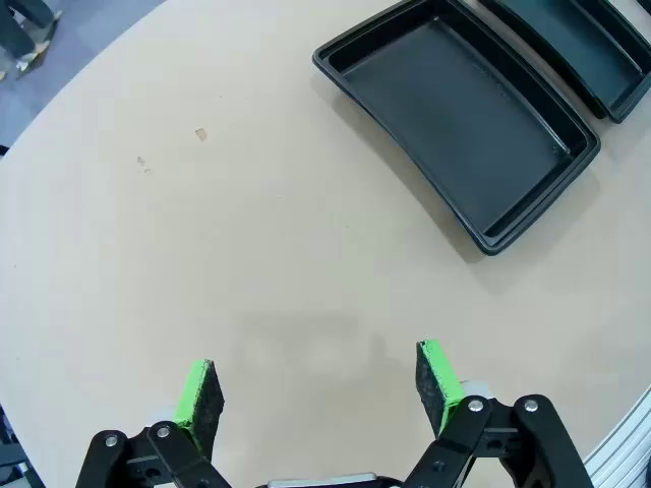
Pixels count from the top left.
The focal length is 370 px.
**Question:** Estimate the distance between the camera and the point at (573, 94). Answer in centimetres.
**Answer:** around 25.3 cm

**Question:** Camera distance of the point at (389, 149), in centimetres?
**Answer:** around 26.1 cm

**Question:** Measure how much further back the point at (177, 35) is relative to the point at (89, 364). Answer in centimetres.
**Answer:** around 3.9 cm

